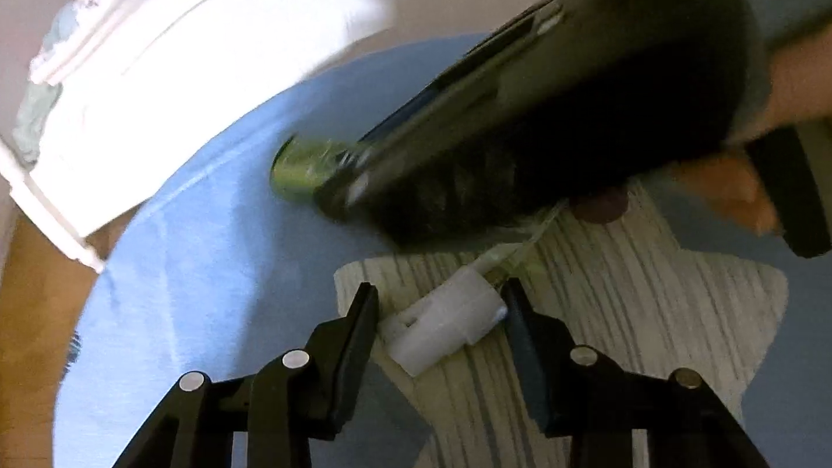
Operator: how wide would u say the white spray cap is
I need it in cm.
Robot: 2.0 centimeters
Operator: Tell me how far into the scene the white spray cap sits, measured from the camera. I need it in cm.
Robot: 10.6 centimeters
